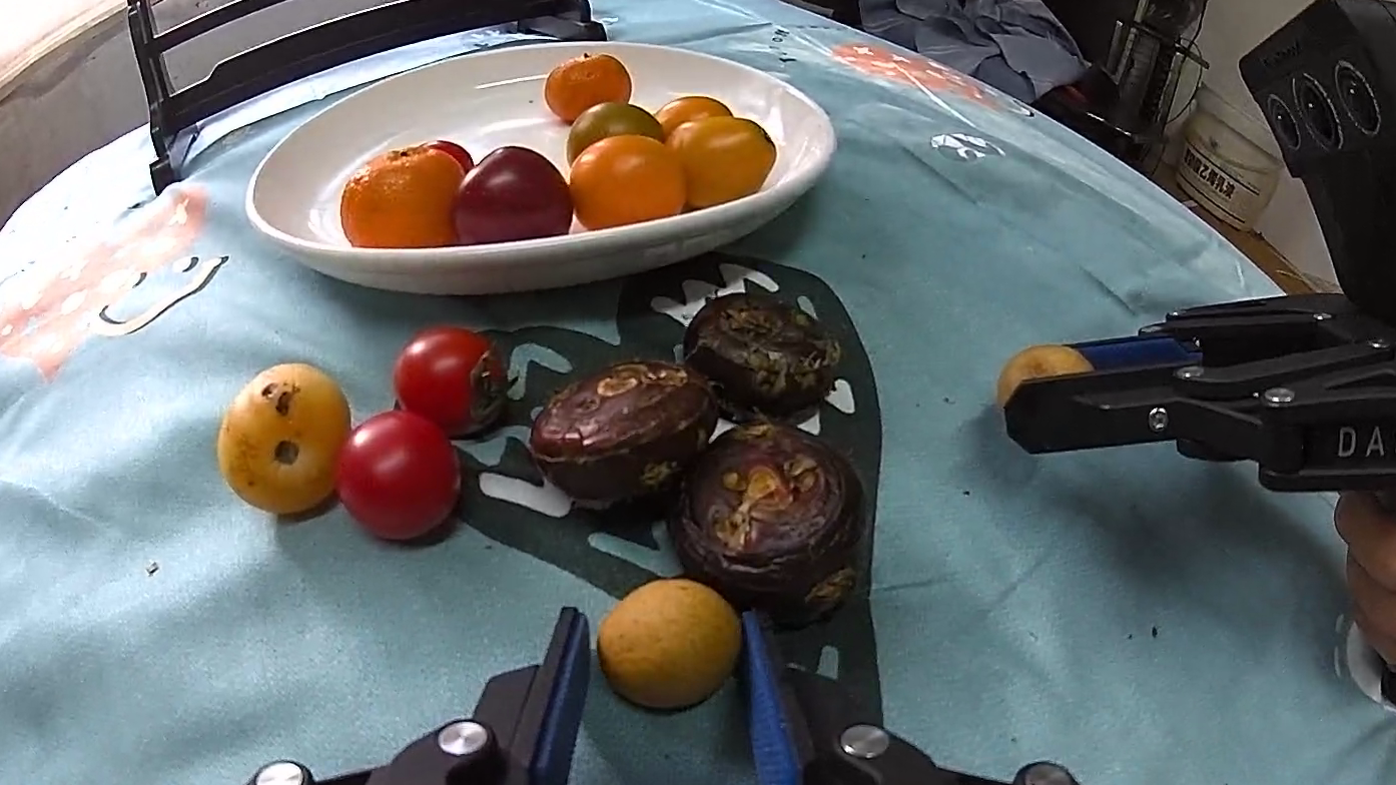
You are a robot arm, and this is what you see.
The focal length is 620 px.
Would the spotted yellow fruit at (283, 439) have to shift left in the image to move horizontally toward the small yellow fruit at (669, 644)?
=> No.
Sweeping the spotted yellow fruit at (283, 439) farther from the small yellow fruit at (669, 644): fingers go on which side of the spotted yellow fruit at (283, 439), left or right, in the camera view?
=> Right.
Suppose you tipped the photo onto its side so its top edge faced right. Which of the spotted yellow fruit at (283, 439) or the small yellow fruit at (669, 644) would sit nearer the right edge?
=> The spotted yellow fruit.
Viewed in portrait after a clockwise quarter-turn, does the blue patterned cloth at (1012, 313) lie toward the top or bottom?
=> Bottom.
